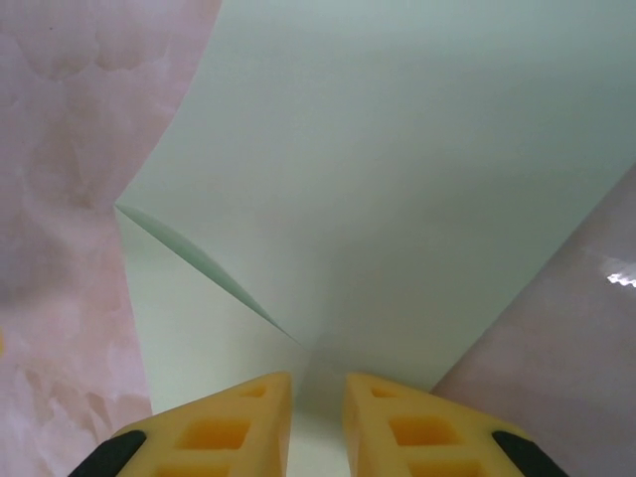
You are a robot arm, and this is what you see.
Query: How much distance separates the camera from the surface at (249, 275)?
Result: about 4.0 inches
Query: What's the distance to the paper at (397, 169) from the camera position?
Result: about 3.3 inches
Query: Estimate the camera's range to the surface at (245, 97).
Result: about 3.9 inches
Query: For the log: distance between the surface at (591, 78) and the paper at (397, 169)?
Result: about 1.5 inches
Query: Which is the more distant of the surface at (142, 395) and the surface at (591, 78)?
Result: the surface at (142, 395)
Query: What's the z-distance of the surface at (385, 128) from the camera?
Result: about 3.3 inches
Query: depth of the surface at (420, 238)
Result: about 3.3 inches
